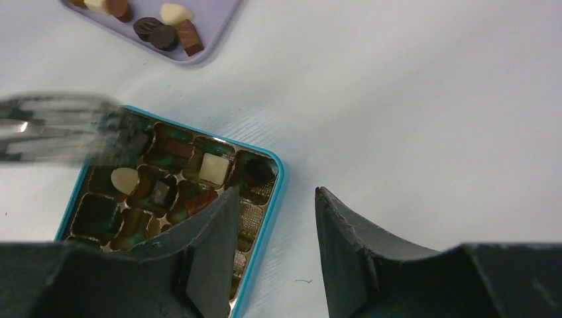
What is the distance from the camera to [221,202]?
0.118m

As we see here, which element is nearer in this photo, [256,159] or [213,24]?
[256,159]

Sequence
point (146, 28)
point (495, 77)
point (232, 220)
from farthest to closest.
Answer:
point (146, 28) → point (495, 77) → point (232, 220)

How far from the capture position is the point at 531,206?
271 millimetres

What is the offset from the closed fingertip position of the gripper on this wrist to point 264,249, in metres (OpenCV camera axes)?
(-0.014, 0.071, 0.130)

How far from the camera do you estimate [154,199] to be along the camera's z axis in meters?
0.274

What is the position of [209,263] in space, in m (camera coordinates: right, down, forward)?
(-0.020, 0.030, 0.083)

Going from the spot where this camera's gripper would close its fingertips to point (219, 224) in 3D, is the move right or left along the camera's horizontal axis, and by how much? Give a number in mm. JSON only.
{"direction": "left", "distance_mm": 19}

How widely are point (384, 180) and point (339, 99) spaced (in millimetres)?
96

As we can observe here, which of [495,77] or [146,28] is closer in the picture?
[495,77]

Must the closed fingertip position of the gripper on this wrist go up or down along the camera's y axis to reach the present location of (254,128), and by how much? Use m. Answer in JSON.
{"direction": "up", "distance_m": 0.051}

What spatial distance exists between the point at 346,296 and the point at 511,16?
14.17 inches

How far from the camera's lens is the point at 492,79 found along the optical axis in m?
0.288

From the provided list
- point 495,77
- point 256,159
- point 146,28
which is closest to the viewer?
point 256,159

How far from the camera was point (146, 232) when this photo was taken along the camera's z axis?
0.886 feet

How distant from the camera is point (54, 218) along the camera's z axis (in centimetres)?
32.8

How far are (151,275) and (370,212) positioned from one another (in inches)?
10.52

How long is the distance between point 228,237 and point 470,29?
33.0cm

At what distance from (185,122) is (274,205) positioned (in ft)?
0.475

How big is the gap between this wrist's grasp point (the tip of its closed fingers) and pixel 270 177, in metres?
0.131

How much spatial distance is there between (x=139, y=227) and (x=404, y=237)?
25.7 centimetres

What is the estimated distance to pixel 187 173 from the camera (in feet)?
0.897

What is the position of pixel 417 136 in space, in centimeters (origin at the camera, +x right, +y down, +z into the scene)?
(14.1, -2.4, 29.0)

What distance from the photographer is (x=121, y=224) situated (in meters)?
0.272

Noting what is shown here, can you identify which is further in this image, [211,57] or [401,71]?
[211,57]

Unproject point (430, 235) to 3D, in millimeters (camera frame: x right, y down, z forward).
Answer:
(147, 74, 278)

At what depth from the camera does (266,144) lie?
308mm
